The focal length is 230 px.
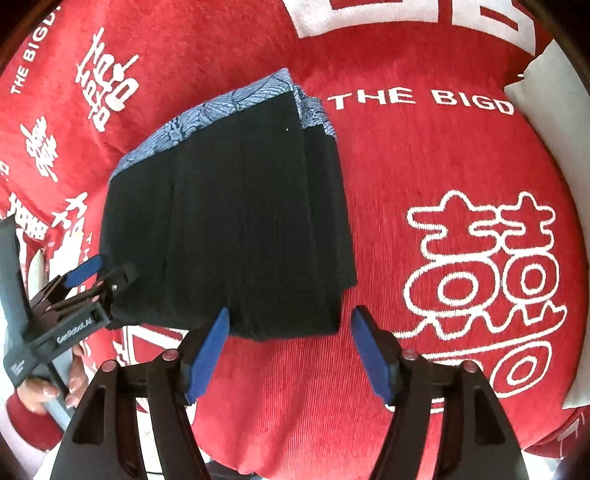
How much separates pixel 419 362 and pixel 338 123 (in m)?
0.211

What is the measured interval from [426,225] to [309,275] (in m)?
0.099

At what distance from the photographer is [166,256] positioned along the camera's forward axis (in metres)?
0.169

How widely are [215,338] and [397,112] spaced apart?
0.239 meters

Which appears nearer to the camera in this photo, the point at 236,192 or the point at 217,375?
the point at 236,192

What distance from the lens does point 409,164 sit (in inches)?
6.39

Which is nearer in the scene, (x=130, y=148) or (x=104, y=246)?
(x=104, y=246)

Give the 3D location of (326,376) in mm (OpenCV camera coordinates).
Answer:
(28, 97, 154)

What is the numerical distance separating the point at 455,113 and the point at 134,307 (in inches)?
14.45

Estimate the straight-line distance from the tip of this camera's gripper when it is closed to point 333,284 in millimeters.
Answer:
30

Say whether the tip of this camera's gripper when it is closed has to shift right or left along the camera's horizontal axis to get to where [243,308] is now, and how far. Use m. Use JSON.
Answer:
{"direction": "left", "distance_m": 0.030}

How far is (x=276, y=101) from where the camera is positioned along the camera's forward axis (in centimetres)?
13.8

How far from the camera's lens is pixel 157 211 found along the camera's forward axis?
0.180m

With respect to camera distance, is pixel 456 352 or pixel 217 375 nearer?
pixel 456 352

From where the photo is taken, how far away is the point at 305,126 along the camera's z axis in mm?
147

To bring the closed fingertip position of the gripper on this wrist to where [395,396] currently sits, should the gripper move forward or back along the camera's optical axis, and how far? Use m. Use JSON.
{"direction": "back", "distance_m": 0.068}

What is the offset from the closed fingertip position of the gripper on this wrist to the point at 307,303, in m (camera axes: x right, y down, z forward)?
(0.009, -0.006, -0.003)

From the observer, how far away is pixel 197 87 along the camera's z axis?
0.714 ft

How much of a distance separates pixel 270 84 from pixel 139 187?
163 mm

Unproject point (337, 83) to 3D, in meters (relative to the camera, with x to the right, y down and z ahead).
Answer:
(0.054, -0.190, 0.204)

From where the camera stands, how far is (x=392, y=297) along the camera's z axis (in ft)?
0.485

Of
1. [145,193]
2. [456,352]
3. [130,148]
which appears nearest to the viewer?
[456,352]

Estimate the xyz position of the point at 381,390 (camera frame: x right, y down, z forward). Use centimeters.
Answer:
(3.4, 5.3, 6.9)

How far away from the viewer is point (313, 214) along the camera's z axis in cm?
13.7

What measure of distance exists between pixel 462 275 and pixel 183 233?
214 mm

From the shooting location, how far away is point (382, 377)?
72 millimetres

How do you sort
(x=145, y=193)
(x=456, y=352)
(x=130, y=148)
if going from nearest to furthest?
(x=456, y=352) → (x=145, y=193) → (x=130, y=148)
